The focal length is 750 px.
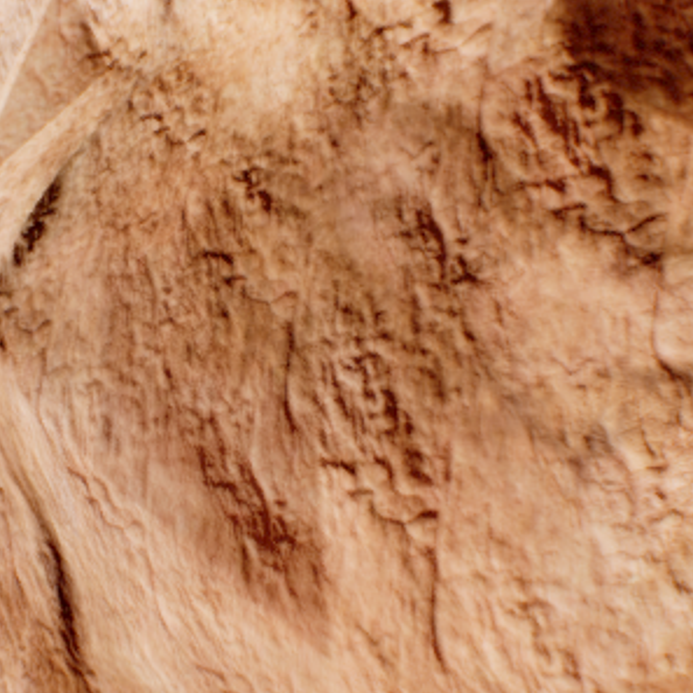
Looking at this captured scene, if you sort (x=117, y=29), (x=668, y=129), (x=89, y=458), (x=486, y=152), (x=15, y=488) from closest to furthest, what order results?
(x=668, y=129) < (x=486, y=152) < (x=89, y=458) < (x=15, y=488) < (x=117, y=29)

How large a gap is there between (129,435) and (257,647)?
2.98 ft

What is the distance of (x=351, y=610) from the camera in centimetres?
253

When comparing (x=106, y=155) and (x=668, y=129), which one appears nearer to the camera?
(x=668, y=129)

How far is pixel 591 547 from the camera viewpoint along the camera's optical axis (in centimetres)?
223

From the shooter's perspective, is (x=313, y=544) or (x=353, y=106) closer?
(x=313, y=544)

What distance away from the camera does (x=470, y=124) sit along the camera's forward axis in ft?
8.40

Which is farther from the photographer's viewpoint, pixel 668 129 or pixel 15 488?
pixel 15 488

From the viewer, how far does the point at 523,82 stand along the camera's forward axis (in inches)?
99.7

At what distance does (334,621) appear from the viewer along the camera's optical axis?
2.56 m

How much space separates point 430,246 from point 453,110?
46 cm

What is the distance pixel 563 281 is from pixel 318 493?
103 centimetres

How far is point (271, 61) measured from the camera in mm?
3000

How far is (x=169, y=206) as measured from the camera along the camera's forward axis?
2932 millimetres

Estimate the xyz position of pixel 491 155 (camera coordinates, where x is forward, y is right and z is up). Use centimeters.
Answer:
(252, 43, 61)

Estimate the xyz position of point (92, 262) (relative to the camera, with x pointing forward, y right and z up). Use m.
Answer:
(2.95, -1.06, 0.35)

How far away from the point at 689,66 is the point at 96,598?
2.87 m

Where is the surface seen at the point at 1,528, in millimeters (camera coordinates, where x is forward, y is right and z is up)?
(3334, -1659, -880)

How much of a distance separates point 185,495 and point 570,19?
202cm

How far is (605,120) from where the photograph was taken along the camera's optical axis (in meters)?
2.42

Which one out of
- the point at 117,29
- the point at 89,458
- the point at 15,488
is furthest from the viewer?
the point at 117,29

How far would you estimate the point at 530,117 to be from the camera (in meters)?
2.50

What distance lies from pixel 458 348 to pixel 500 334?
13cm
